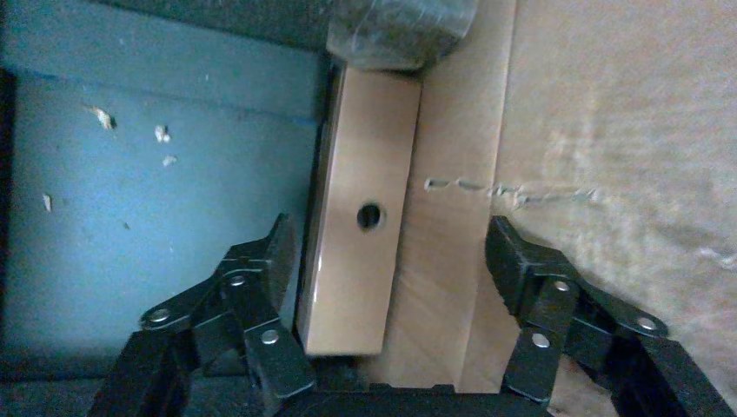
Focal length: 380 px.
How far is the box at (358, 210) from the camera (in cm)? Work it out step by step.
Physical span ≈ 16.5 cm
Edge pixels: (336, 355), (379, 72)
Apparent span = √((379 − 336)² + (355 − 72)²) = 286 px
Depth = focal length × physical span ÷ apparent span = 380 × 16.5 ÷ 286 = 21.9 cm
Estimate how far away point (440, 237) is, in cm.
19.5
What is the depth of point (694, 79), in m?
0.100
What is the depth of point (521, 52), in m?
0.154
